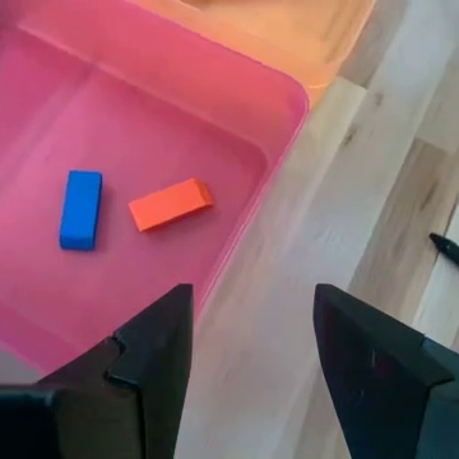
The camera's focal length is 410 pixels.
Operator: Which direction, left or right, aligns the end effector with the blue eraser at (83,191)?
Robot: Going by the photo, left.
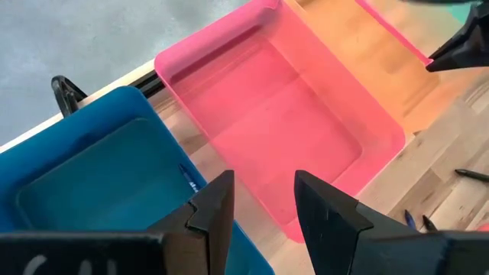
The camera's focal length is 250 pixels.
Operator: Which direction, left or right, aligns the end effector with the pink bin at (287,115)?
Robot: Going by the photo, right.
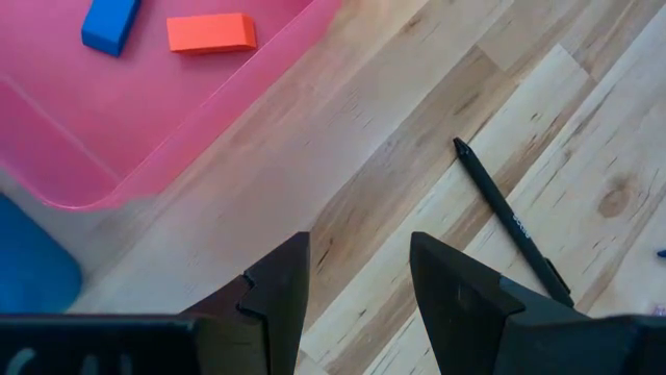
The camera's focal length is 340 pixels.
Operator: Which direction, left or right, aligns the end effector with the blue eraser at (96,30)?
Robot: Going by the photo, left.
